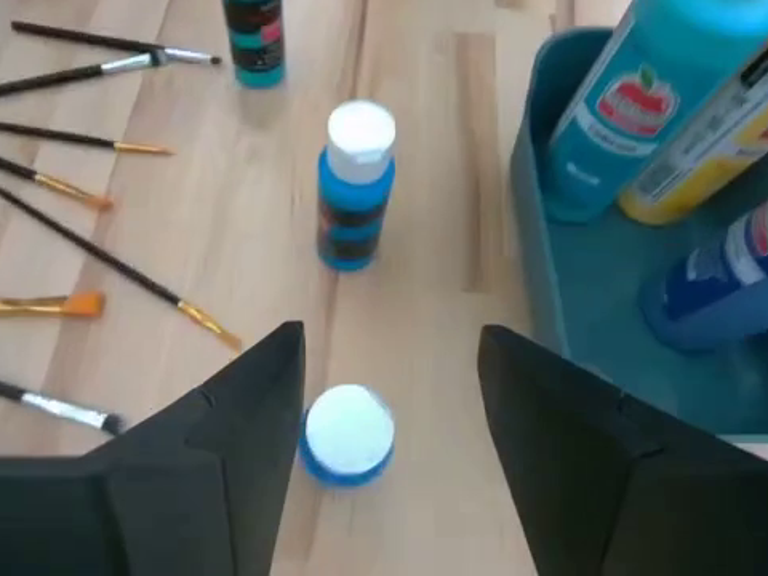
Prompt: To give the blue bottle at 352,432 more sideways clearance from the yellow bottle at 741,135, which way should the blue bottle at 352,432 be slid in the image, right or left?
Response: Left

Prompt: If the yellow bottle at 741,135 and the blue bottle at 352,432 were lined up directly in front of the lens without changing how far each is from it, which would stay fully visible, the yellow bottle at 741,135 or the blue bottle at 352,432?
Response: The blue bottle

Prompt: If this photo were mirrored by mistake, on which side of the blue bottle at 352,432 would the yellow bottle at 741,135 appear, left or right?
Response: Left

